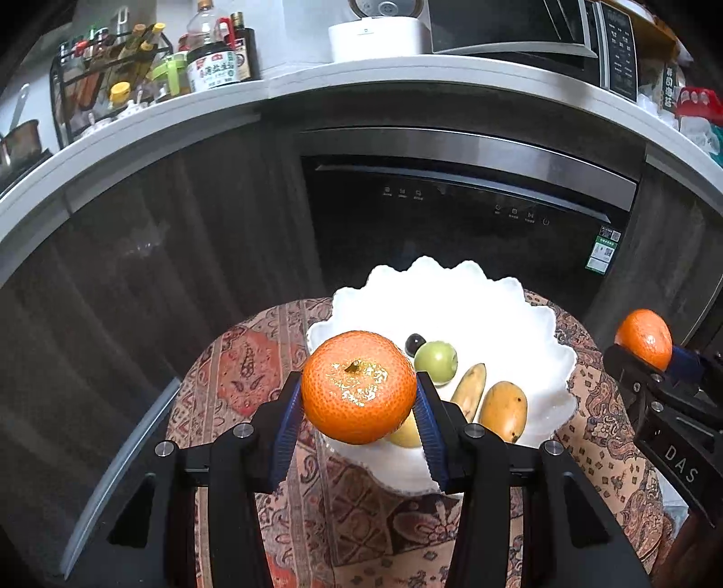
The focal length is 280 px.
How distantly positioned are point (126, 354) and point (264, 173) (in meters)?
0.394

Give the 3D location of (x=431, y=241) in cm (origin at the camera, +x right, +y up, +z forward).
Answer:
(13.3, 11.8, 48.4)

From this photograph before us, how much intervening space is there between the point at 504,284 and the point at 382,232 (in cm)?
26.8

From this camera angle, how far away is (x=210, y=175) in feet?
1.174

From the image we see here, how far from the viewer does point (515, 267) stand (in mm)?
436

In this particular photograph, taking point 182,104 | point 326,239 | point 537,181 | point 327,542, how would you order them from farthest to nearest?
point 326,239 > point 537,181 > point 182,104 > point 327,542

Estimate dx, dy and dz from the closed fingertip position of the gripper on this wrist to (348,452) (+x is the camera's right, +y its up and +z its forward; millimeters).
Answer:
(-8, -83, 74)

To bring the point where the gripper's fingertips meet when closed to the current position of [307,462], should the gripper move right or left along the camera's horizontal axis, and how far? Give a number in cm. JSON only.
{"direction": "left", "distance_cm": 5.2}

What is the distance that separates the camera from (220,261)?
1.419 feet

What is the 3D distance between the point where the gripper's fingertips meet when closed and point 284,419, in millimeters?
53

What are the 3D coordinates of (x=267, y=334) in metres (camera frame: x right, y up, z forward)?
(-0.130, -0.040, 0.381)

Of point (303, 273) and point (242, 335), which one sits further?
point (303, 273)

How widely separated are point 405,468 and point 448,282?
235 millimetres

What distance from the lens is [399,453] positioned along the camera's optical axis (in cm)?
24.0

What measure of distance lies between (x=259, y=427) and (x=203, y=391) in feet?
0.994

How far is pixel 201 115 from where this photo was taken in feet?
0.925

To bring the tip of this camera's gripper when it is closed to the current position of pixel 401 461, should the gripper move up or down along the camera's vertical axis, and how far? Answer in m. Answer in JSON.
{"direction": "down", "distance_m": 0.110}

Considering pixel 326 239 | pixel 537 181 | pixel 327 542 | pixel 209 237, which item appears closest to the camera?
pixel 327 542

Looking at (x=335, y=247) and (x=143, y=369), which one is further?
(x=335, y=247)

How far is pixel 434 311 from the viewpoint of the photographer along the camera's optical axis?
0.355 metres

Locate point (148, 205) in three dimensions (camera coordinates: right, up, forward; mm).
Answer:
(-283, 137, 278)

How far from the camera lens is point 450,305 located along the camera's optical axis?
1.154ft

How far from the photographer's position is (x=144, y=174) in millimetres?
255

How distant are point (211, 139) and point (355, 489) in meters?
0.501

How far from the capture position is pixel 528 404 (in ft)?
0.804

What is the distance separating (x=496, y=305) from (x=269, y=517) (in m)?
0.354

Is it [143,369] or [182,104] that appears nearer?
[182,104]
